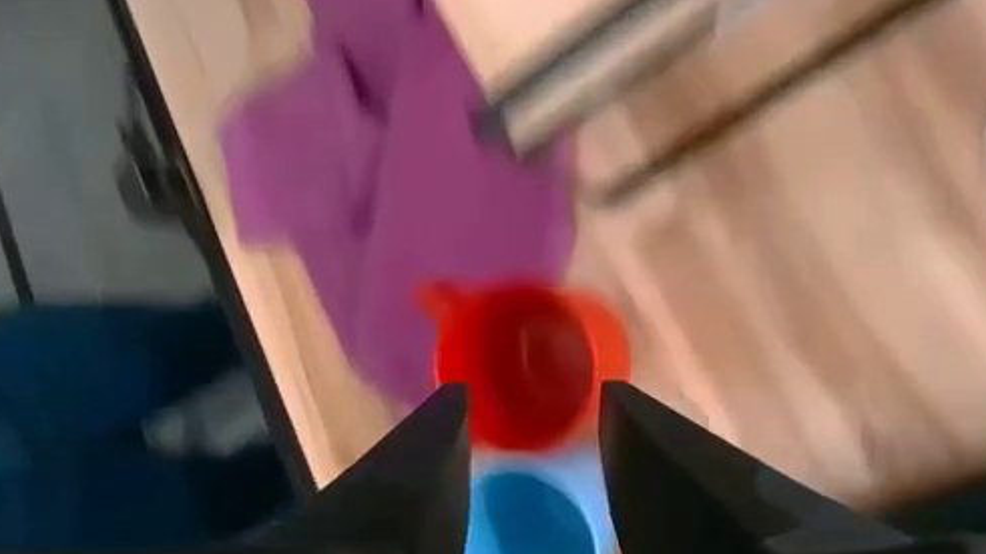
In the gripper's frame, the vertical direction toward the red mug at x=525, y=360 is down.
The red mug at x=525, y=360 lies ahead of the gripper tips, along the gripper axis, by 0.269 m.
